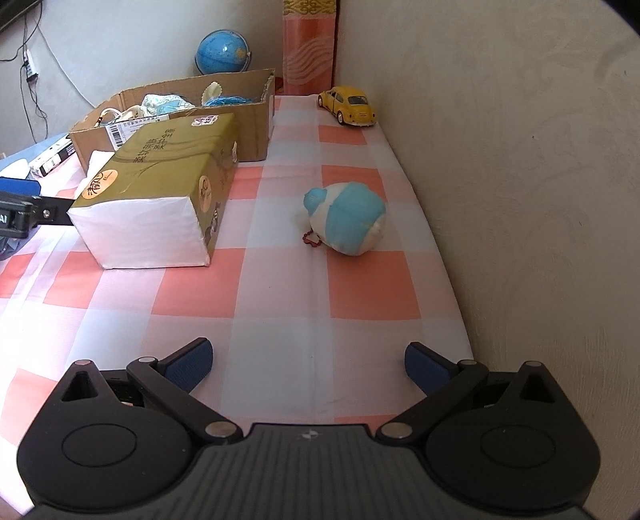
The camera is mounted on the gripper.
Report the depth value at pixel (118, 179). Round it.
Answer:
I'd say 16 cm.
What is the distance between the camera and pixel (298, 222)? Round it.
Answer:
About 22 cm.
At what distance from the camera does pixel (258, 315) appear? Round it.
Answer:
The camera is 17 cm from pixel (258, 315).
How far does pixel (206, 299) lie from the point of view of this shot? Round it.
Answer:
17 cm, roughly.
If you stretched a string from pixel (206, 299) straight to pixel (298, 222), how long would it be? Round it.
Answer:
Around 9 cm, point to point.
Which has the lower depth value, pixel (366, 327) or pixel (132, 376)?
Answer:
Pixel (132, 376).
